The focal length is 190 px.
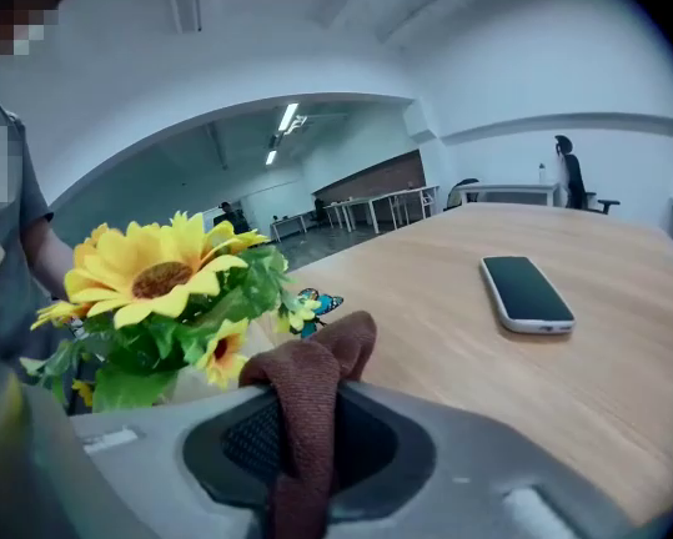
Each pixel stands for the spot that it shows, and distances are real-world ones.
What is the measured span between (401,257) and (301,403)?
36.3cm

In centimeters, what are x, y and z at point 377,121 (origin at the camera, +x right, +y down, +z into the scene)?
(89.0, -299.3, 332.9)

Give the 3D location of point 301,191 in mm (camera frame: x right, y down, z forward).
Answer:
(-1131, -2642, 6069)

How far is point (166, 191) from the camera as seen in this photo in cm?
425.4

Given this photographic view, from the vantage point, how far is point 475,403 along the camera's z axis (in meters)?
0.101

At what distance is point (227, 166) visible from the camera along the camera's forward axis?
16.921ft

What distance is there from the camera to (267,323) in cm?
27.4

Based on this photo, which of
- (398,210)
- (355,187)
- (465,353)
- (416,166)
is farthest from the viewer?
(355,187)

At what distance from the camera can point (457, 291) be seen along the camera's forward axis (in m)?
0.230

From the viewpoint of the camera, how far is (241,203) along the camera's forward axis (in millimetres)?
5647

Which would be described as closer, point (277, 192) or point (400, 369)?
point (400, 369)

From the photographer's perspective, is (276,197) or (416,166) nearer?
(416,166)

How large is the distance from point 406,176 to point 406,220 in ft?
2.800

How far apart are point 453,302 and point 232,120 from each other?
5.161m

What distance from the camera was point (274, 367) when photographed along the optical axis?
2.90 inches

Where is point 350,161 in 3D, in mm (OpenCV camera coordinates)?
(388, -2734, 4496)

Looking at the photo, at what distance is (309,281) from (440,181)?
3.315 metres

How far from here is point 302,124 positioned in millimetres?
3666

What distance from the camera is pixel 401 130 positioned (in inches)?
120.35

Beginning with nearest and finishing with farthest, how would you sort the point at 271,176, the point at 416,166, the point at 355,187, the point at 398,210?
the point at 416,166 < the point at 398,210 < the point at 355,187 < the point at 271,176

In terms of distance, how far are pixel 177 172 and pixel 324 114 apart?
4624mm

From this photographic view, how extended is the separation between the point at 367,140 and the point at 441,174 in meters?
1.915

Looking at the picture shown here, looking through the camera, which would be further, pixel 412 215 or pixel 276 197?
pixel 276 197
